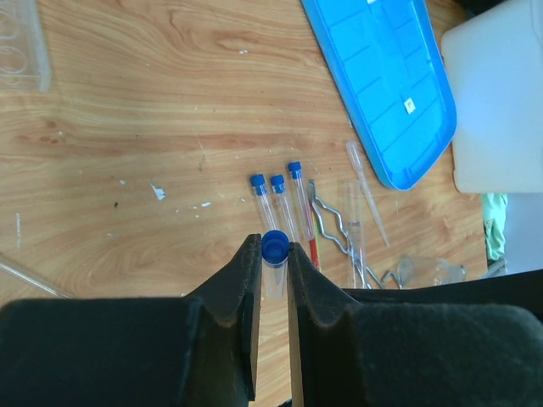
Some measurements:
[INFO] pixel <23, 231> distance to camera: 0.211 metres
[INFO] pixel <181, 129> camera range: 0.277 metres
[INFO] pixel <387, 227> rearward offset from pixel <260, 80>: 0.122 metres
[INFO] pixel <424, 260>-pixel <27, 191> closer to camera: pixel <27, 191>
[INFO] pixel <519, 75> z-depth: 0.466 metres
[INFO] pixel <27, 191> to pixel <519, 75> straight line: 0.594 metres
